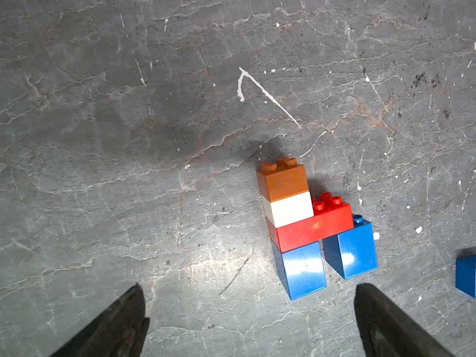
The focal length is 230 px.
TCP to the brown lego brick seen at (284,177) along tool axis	3.3 in
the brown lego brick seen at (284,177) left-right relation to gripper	Right
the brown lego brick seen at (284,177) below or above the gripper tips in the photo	Above
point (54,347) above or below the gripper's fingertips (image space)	Below
